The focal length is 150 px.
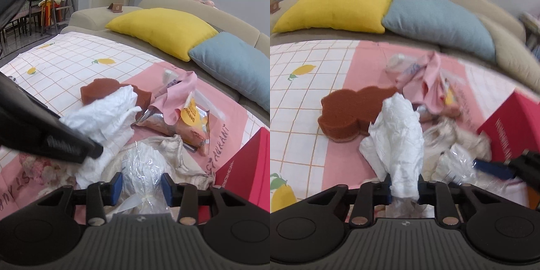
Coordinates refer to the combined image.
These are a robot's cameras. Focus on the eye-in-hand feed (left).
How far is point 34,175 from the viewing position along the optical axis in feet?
0.527

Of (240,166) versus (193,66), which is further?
(193,66)

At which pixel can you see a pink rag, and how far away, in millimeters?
(178, 97), 217 millimeters

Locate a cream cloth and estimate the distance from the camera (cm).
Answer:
(173, 145), 21.5 cm

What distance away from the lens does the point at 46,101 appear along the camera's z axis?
27.7 centimetres

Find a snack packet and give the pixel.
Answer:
(188, 122)

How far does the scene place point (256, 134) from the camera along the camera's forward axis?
135mm

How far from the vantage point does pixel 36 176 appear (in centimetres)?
16.1

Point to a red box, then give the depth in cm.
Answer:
(269, 164), 10.0 cm

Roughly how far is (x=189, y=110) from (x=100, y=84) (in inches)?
6.34

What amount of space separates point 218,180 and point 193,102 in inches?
4.96

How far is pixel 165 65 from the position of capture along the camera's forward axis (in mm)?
414

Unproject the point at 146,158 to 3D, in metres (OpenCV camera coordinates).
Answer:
(0.011, 0.023, 0.152)

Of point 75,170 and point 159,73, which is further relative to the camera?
point 159,73

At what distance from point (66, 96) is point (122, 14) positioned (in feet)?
2.683

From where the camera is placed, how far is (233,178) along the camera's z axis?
132 mm

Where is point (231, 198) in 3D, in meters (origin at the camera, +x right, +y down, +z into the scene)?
(0.052, 0.035, 0.068)

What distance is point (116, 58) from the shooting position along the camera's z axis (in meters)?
0.416

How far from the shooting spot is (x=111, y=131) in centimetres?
16.6

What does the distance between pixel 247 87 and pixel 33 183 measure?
55.4cm

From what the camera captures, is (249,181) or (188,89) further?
(188,89)
